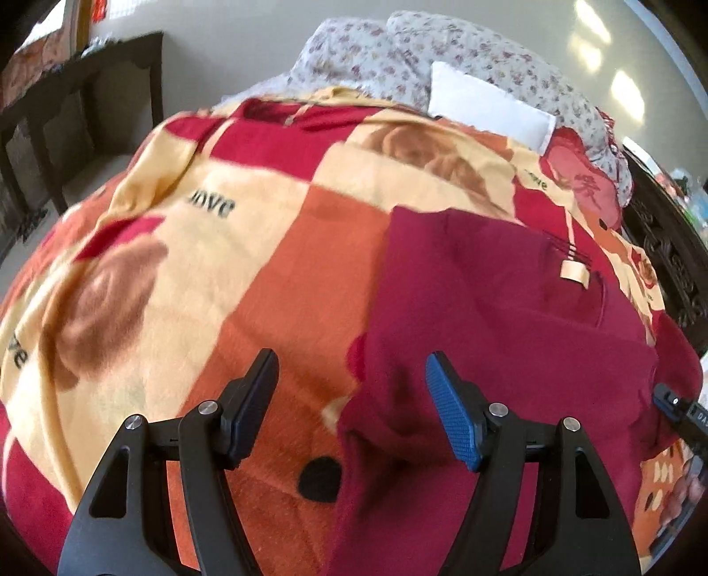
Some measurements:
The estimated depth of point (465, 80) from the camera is 54.6 centimeters.
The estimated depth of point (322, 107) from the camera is 36.4 centimeters.
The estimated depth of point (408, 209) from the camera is 18.2 centimeters.
